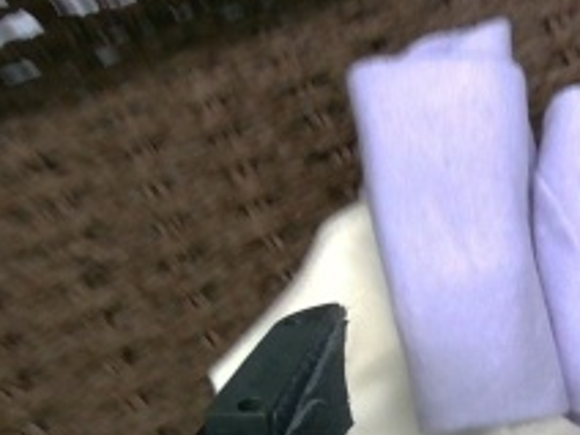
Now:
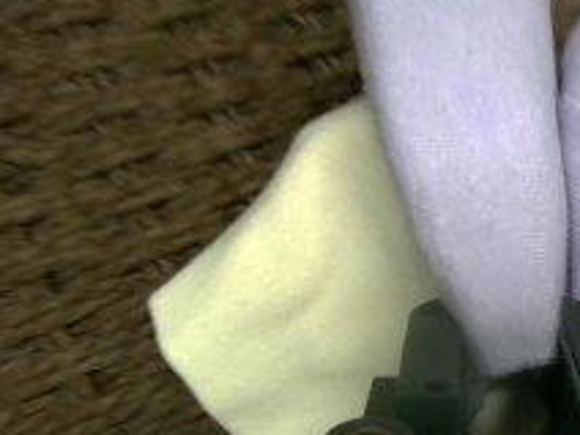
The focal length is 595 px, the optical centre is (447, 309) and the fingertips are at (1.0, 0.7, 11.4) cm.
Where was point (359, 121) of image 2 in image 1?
[366, 219]
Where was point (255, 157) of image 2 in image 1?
[283, 240]
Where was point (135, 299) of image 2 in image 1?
[192, 366]
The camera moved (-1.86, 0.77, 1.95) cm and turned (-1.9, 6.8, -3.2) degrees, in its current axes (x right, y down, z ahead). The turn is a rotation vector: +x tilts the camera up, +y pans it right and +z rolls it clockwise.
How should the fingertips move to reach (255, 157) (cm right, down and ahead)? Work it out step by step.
Match in image 1: (283, 240)
Lens distortion: small
Corrected for the turn = (283, 240) rotated by (1.9, -6.8, 3.2) degrees = (208, 205)
Disparity in y = 205 - 157 = 48 px
Pixels from centre = 205 - 309 = -104 px
Depth = (focal length * move down - pixels from centre * move ahead) / disparity = (595 * 0.77 - (-104) * 1.95) / 48 = (458.15 - (-202.8)) / 48 = 660.95 / 48 = 13.8 cm
Right of the camera = (x - centre x) * depth / focal length = (255 - 447) * 13.8 / 595 = -4.5 cm
Down from the camera = (y - centre y) * depth / focal length = (157 - 309) * 13.8 / 595 = -3.5 cm
From the fingertips = (right, down, depth) - fingertips = (-4.5, -3.5, 13.8) - (1.0, 0.7, 11.4) = (-5.5, -4.2, 2.4) cm
Would closing now pinch that exact spot? no
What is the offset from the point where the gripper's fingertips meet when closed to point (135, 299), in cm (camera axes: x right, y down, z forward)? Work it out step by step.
Match in image 1: (192, 366)
Lens distortion: small
Corrected for the turn = (192, 366) rotated by (1.9, -6.8, 3.2) degrees = (102, 332)
Disparity in x = 102 - 135 = -33 px
Pixels from centre = 102 - 447 = -345 px
Depth = (focal length * move right - pixels from centre * move ahead) / disparity = (595 * (-1.86) - (-345) * 1.95) / (-33) = (-1106.7 - (-672.75)) / (-33) = -433.95 / (-33) = 13.2 cm
Right of the camera = (x - centre x) * depth / focal length = (135 - 447) * 13.2 / 595 = -6.9 cm
Down from the camera = (y - centre y) * depth / focal length = (299 - 309) * 13.2 / 595 = -0.2 cm
From the fingertips = (right, down, depth) - fingertips = (-6.9, -0.2, 13.2) - (1.0, 0.7, 11.4) = (-7.9, -0.9, 1.8) cm
Would closing now pinch that exact spot? no
